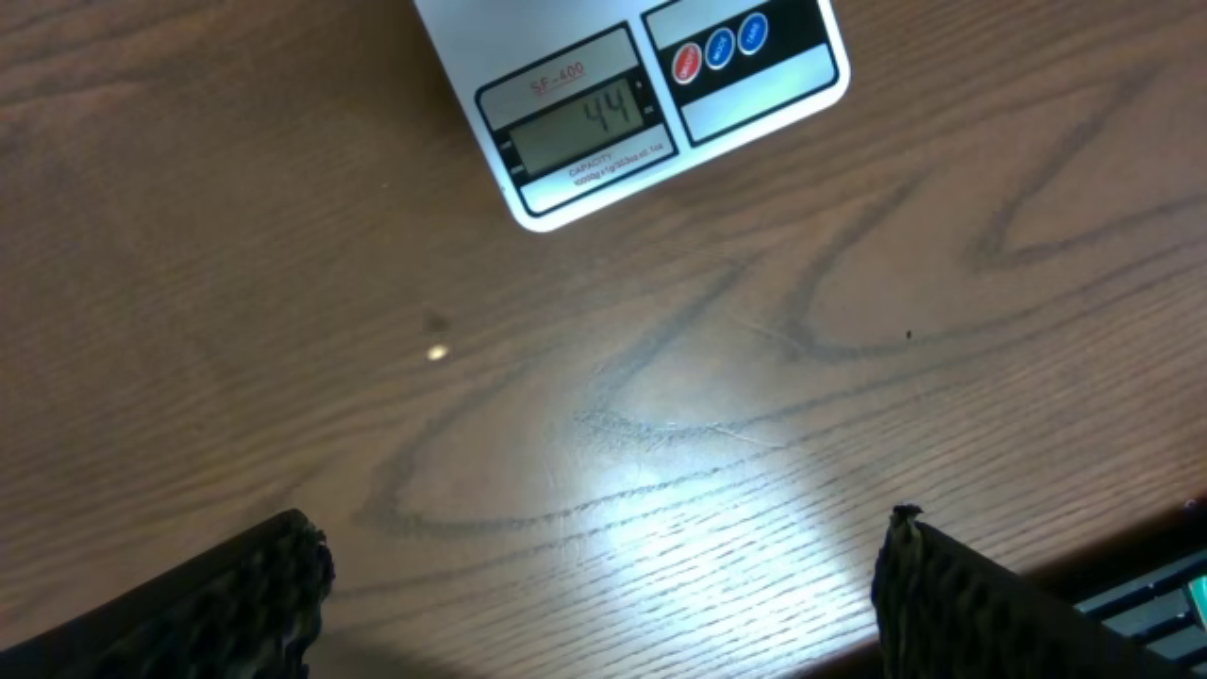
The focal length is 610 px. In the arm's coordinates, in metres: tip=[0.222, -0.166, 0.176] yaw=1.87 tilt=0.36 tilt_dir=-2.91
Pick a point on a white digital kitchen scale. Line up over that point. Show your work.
White digital kitchen scale: pixel (613, 87)
Spot straight below the gripper: (594, 375)
Offset right in the image ≈ 0.007 m
Offset up in the image ≈ 0.120 m
Image right, in the arm's axes = (cos(yaw), sin(yaw)) = (cos(1.87), sin(1.87)) = (-0.295, 0.956)
Image up, in the arm's axes = (-sin(yaw), cos(yaw)) = (-0.956, -0.295)
Move = offset right · image right + offset up · image up = 0.007 · (-0.295, 0.956) + 0.120 · (-0.956, -0.295) = (-0.117, -0.029) m
Goal = tip + move = (0.222, -0.166) + (-0.117, -0.029) = (0.105, -0.195) m
Length of the move = √((-0.117)² + (-0.029)²) = 0.121 m
Already lined up (within 0.02 m)? 0.121 ≥ 0.02, so no
